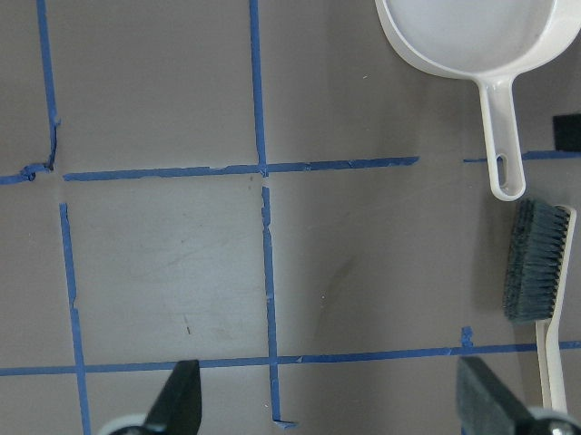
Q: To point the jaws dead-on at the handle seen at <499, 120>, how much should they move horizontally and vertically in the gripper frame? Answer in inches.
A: 8.0 inches to the right, 5.1 inches up.
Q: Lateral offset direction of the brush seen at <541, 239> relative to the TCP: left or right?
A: Right.
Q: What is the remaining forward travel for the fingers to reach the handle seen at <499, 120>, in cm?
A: About 30.2 centimetres.
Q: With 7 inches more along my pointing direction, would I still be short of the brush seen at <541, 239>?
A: Yes.
